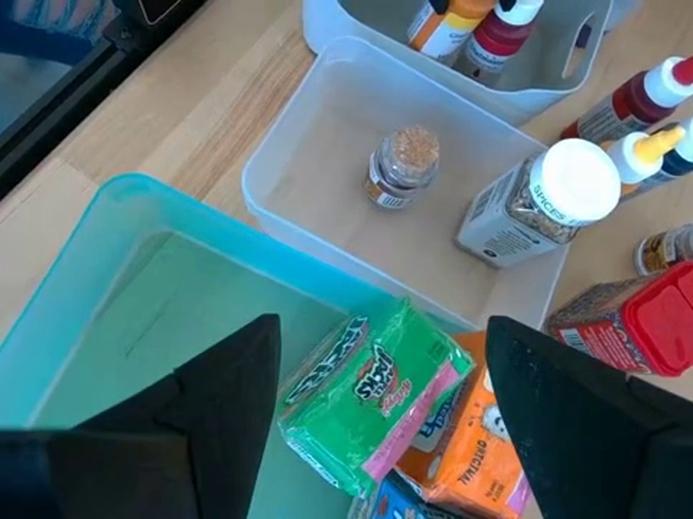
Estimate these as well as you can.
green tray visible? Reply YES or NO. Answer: YES
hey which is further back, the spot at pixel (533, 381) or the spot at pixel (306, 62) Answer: the spot at pixel (306, 62)
